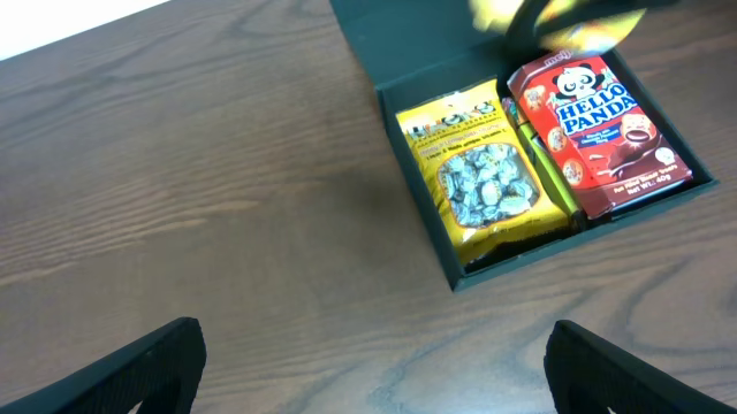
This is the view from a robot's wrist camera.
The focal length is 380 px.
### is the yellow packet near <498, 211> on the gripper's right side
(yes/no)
yes

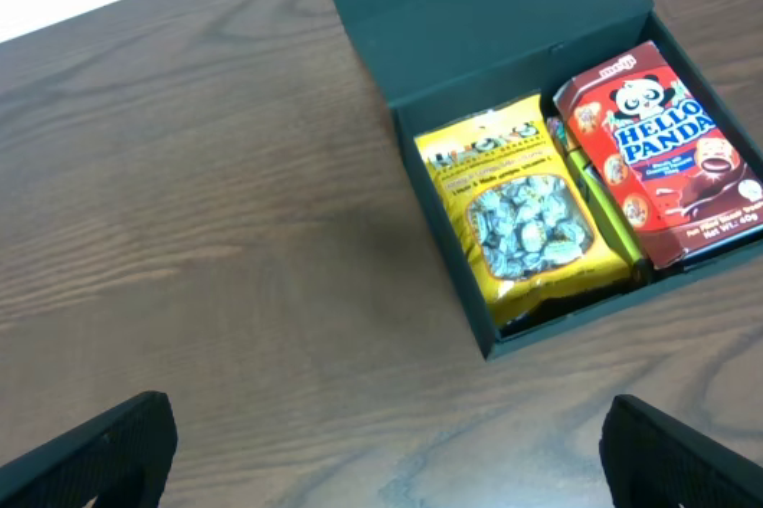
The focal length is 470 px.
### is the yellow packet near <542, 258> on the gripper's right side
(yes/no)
yes

